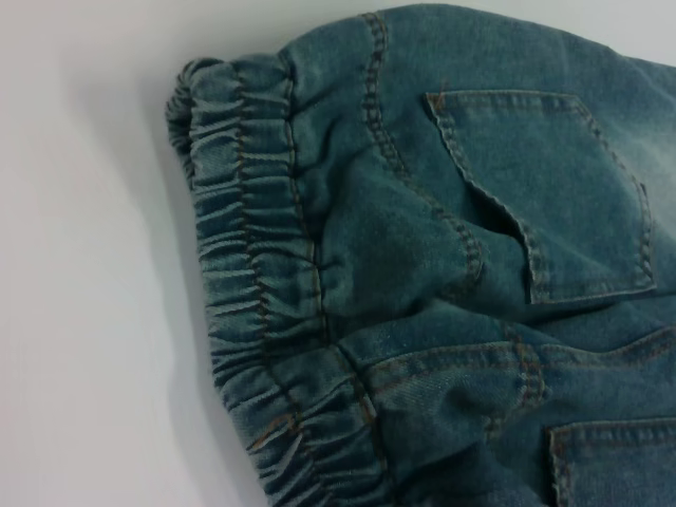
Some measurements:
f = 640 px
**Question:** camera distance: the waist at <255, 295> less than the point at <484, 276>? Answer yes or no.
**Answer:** yes

